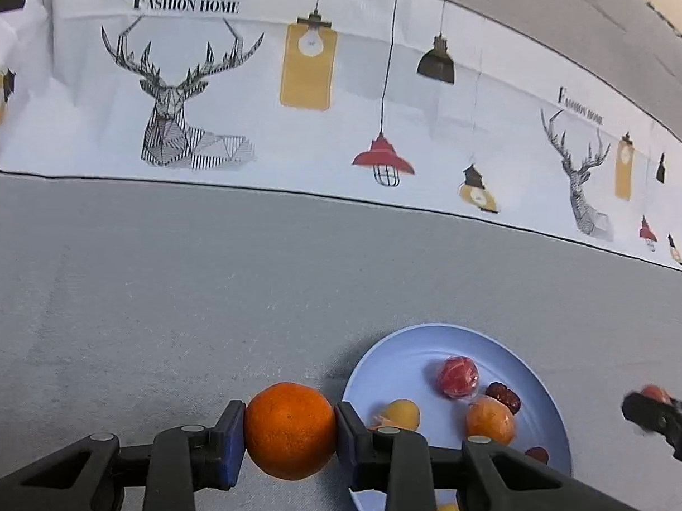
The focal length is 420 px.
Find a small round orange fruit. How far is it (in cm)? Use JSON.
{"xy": [291, 422], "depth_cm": 13.2}
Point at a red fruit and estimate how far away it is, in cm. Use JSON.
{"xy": [458, 376], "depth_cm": 28.6}
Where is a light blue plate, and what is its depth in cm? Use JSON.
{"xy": [402, 364], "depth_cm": 30.5}
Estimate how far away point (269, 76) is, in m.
0.427
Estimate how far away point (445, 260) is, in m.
0.403
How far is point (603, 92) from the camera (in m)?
0.493
